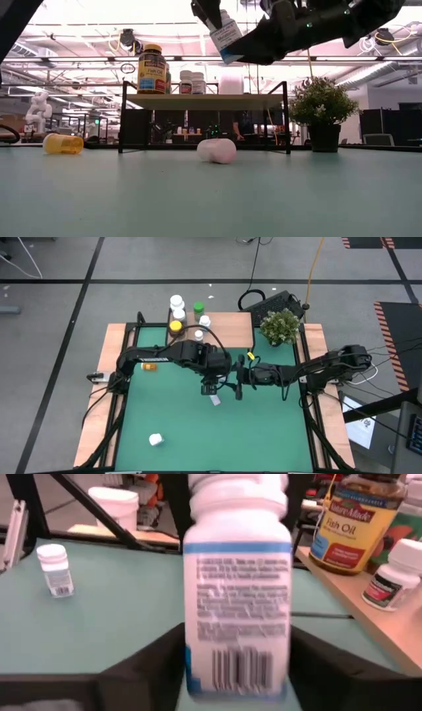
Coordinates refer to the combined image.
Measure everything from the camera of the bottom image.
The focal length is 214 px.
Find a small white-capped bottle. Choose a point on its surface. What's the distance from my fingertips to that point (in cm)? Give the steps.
Where the fingertips would meet: at (232, 630), depth ≈ 10.9 cm
Small white-capped bottle: at (54, 569), depth ≈ 34.6 cm
Ahead = object depth - fingertip depth = 34.6 - 10.9 = 23.7 cm
Right of the fingertips ≈ -26.8 cm
Down from the fingertips ≈ -5.8 cm
Straight-line distance = √(ahead² + right² + down²) = √(23.7² + (-26.8)² + (-5.8)²) = 36.2 cm
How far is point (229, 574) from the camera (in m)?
0.07
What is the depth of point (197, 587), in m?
0.07
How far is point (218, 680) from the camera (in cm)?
7.2
